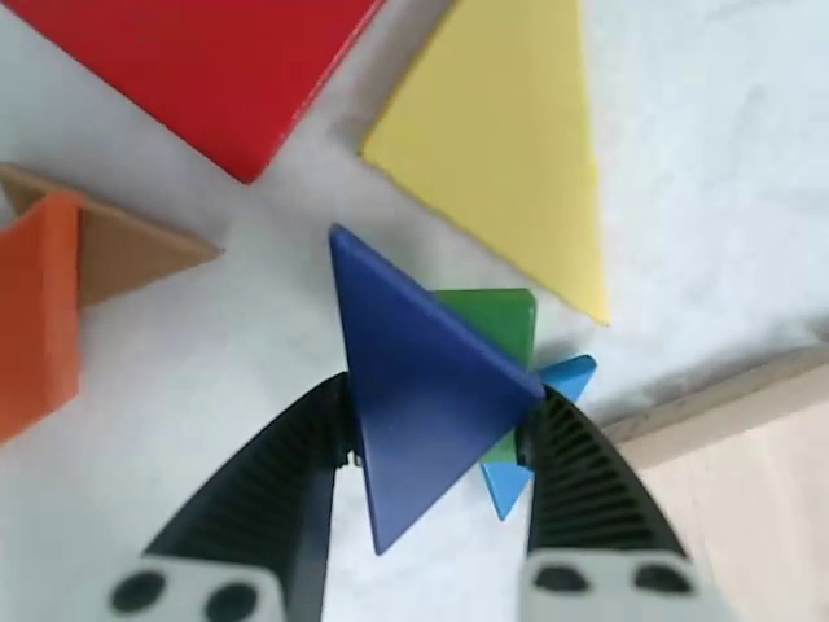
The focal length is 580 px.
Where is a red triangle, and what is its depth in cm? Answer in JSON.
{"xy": [228, 71], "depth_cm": 11.3}
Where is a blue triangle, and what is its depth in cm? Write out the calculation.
Position in the image: (438, 394)
Edge pixels: (351, 390), (516, 365)
Span in the image = sqrt((516 - 351)**2 + (390 - 365)**2) = 167 px
Physical span ~ 3.4 cm
Distance from the camera = focal length * physical span / span in the image = 580 * 3.4 / 167 = 11.8 cm
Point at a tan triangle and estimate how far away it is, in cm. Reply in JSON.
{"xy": [127, 252], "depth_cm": 12.1}
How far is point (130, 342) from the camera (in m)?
0.137
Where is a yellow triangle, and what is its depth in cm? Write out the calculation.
Position in the image: (482, 132)
Edge pixels: (389, 174), (592, 155)
Span in the image = sqrt((592 - 389)**2 + (174 - 155)**2) = 204 px
Physical span ~ 4.3 cm
Distance from the camera = focal length * physical span / span in the image = 580 * 4.3 / 204 = 12.2 cm
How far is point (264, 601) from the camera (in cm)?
6.9
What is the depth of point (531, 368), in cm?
14.8
